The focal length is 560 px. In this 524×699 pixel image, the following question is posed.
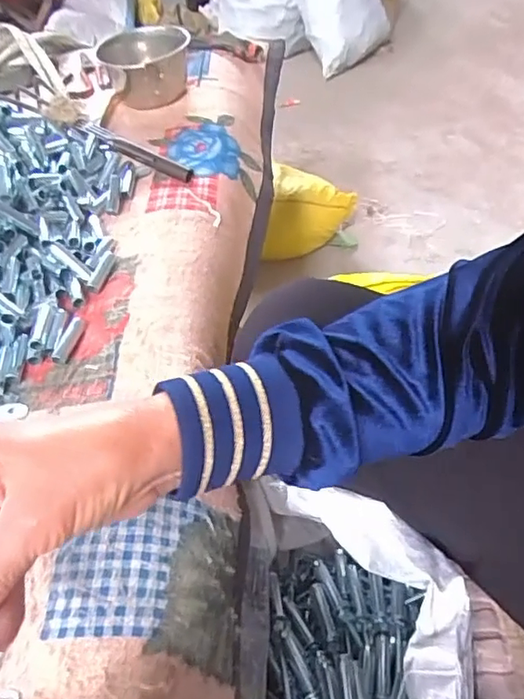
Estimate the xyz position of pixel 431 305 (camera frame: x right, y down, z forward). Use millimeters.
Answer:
(98, -25, 325)

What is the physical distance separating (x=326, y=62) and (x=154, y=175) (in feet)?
5.55

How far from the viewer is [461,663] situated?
13.87 inches

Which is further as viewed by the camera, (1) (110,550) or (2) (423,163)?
(2) (423,163)

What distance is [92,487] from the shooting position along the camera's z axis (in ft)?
0.78

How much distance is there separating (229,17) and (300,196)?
121.8cm

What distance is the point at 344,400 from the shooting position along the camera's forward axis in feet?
0.92

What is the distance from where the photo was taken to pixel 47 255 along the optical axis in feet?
1.64

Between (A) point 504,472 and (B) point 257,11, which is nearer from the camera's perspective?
(A) point 504,472

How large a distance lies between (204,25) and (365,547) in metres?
2.15

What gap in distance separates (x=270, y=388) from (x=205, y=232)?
277mm

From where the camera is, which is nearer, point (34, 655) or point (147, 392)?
point (34, 655)

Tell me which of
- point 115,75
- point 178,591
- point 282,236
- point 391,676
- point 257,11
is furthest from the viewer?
point 257,11

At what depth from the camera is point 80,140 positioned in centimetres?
62.0

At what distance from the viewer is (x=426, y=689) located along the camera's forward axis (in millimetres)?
351

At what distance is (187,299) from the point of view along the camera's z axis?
0.47 meters

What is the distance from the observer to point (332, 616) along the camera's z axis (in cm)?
48.0

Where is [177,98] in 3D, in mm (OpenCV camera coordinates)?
(-112, -333, 745)

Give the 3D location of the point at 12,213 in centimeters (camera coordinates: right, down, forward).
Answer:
(-22.1, -12.0, 49.6)

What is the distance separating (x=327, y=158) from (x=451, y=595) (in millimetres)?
1460

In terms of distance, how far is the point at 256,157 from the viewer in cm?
69.8

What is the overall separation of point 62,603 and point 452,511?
0.28 m

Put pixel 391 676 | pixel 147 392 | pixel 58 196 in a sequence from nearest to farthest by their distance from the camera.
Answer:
pixel 147 392, pixel 391 676, pixel 58 196
